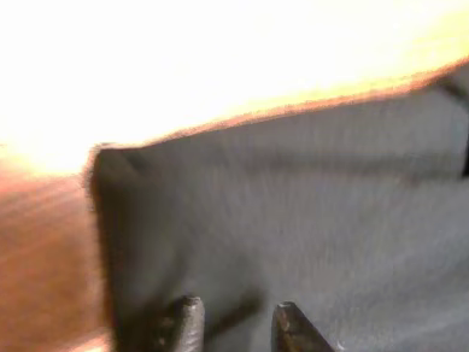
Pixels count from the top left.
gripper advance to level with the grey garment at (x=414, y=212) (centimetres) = 5
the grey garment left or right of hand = right
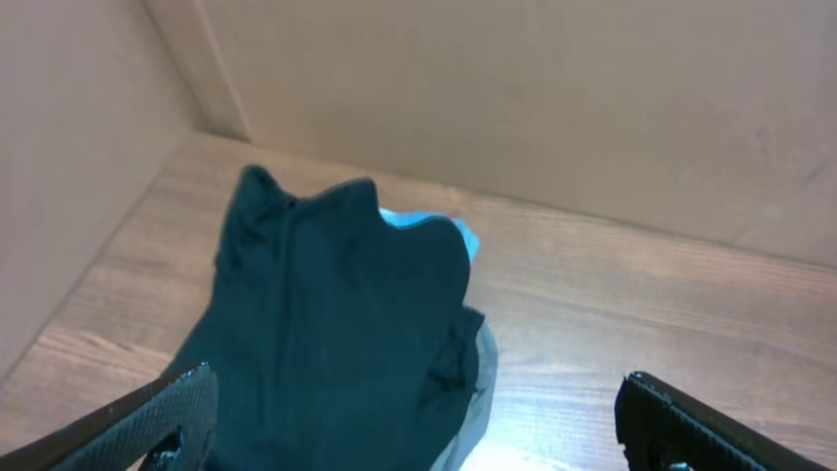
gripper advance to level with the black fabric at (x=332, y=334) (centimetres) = 21
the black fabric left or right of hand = left
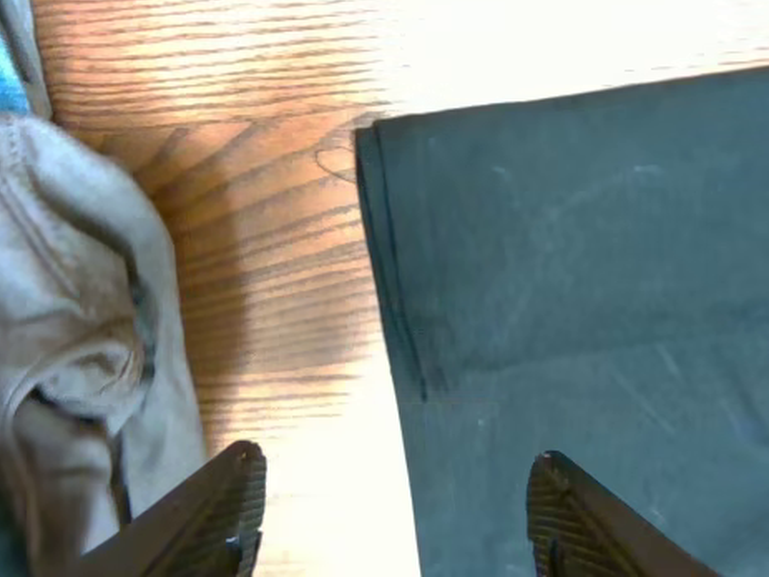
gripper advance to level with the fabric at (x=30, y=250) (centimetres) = 6
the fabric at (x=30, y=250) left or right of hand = left
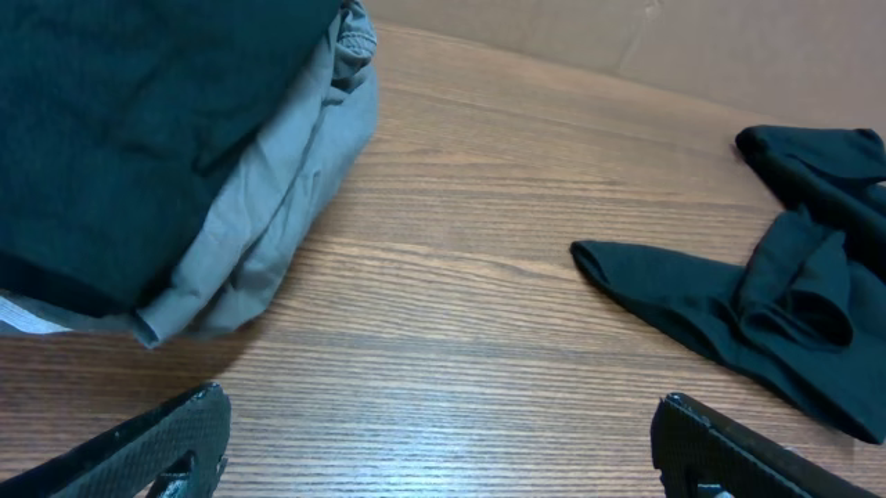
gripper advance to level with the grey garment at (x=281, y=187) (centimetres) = 11
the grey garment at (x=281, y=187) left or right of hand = left
